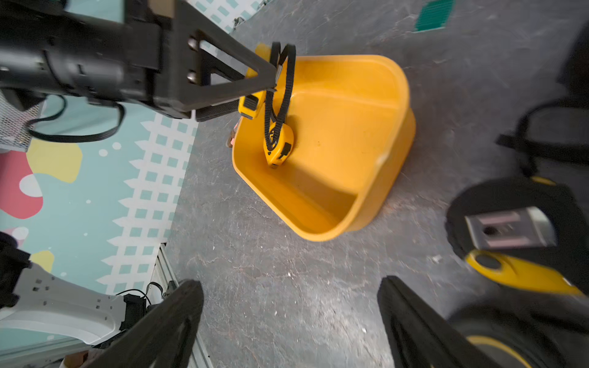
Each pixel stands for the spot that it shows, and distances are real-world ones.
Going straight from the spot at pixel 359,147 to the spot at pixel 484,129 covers 4.2 inches.
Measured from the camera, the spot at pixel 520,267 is 4.7 inches away.
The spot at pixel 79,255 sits 23.8 inches from the camera.
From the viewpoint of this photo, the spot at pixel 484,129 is 6.5 inches away.
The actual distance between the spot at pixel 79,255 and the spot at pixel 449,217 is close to 34.7 inches.
